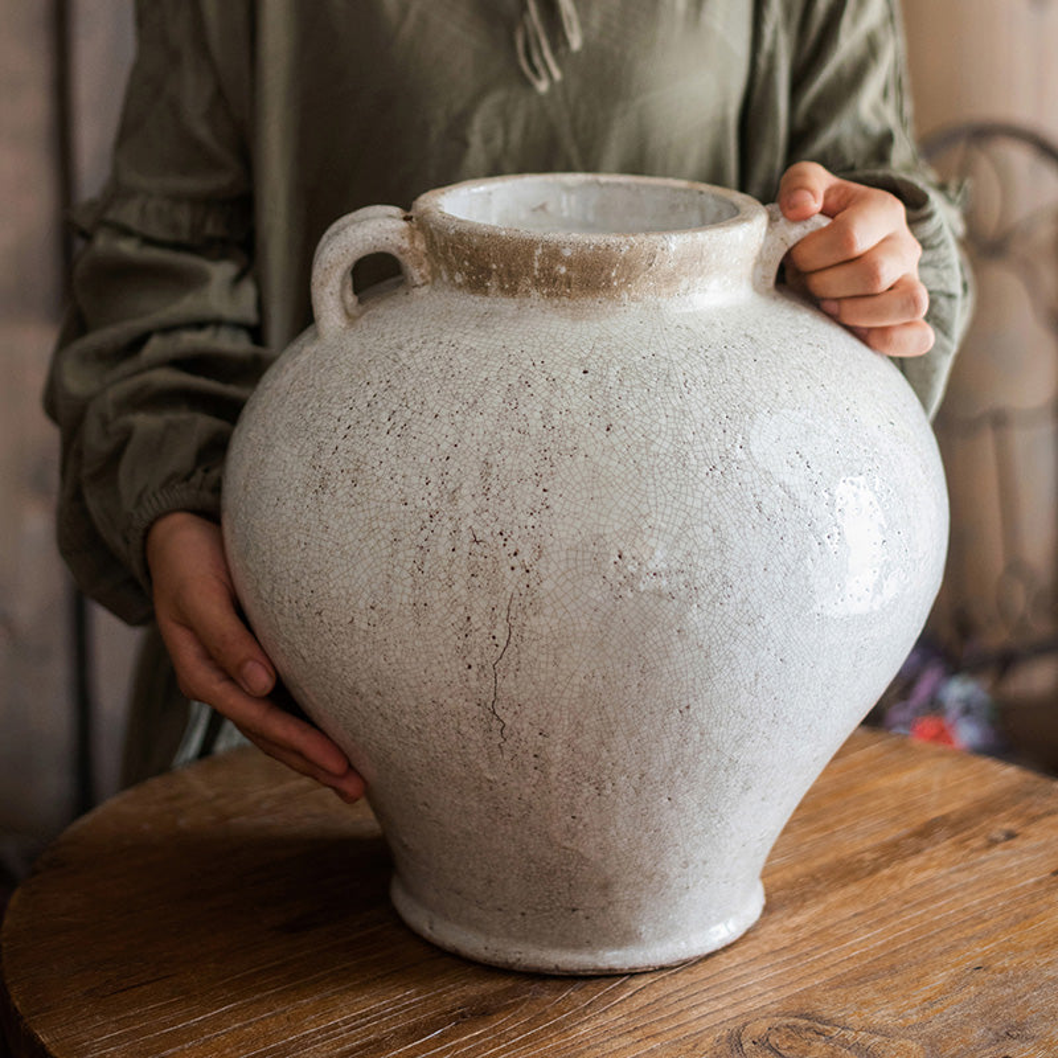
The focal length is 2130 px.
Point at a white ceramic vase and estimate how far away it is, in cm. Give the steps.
Pixel: (581, 552)
Endpoints: (554, 175), (614, 968)
Apparent size = sqrt((614 - 554)**2 + (968 - 175)**2) = 795 px
Real size ~ 37.0 cm
Depth = focal length * real size / apparent size = 2130 * 37.0 / 795 = 99.1 cm
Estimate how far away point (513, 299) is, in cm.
100.5
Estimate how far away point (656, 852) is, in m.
1.036
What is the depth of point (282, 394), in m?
1.037
